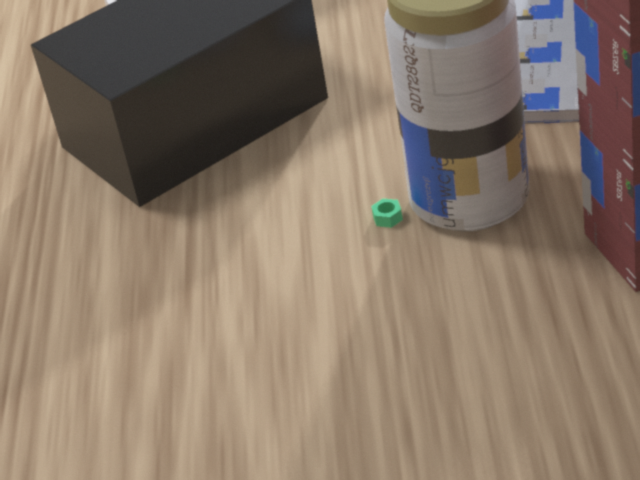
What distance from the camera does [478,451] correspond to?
30.74 inches

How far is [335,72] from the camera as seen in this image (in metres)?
1.054

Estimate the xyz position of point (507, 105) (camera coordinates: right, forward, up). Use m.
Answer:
(0.102, 0.860, 0.073)

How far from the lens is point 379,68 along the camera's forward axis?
1.051 metres

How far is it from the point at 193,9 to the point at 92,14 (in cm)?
6.6

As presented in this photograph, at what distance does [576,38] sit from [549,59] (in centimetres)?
20.6

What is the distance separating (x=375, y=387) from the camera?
0.825m

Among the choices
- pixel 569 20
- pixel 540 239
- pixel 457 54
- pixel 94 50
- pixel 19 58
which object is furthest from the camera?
pixel 19 58

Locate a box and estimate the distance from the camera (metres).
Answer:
(177, 84), 0.946 metres

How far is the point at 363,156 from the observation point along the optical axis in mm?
979

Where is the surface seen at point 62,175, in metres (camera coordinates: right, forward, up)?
(-0.164, 1.009, 0.041)

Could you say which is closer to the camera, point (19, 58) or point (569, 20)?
point (569, 20)

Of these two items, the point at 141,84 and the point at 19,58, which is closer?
the point at 141,84

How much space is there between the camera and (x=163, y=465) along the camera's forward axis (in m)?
0.804

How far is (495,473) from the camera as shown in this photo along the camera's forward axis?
0.768m

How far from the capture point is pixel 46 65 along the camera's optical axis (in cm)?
97.7

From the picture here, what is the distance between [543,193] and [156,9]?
0.268 meters

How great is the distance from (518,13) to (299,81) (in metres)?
0.162
